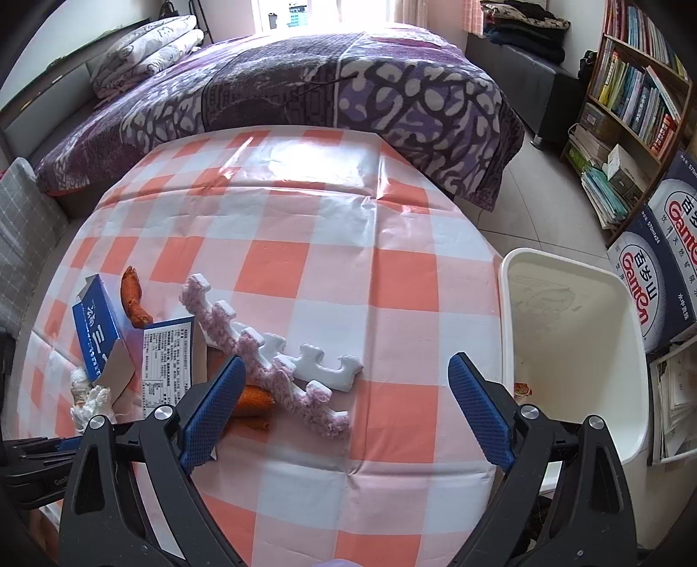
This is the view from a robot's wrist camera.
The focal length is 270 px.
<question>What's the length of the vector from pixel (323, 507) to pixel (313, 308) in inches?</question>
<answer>roughly 5.7 inches</answer>
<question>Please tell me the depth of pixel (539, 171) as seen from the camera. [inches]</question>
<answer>About 28.9 inches from the camera.</answer>
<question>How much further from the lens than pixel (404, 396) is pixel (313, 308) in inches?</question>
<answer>I'd say 1.4 inches.</answer>
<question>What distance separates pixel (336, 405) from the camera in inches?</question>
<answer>It's roughly 6.5 inches from the lens.</answer>
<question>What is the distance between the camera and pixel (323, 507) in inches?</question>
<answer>Its depth is about 5.1 inches.</answer>
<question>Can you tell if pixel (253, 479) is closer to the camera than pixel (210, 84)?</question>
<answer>yes</answer>
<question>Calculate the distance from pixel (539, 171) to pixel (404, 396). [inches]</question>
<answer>Close to 39.3 inches.</answer>
